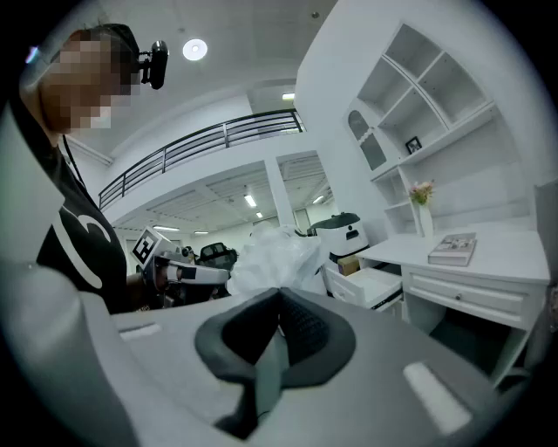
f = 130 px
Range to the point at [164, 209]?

2.928 metres, roughly.

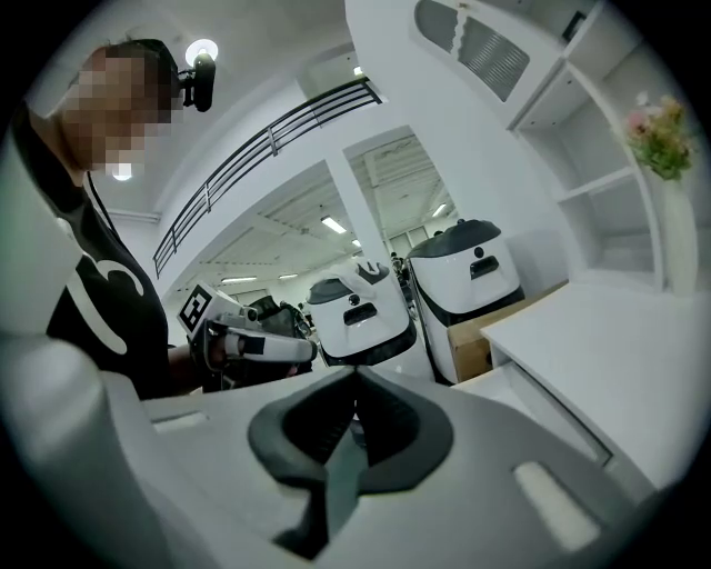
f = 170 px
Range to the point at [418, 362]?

0.865 metres, roughly.

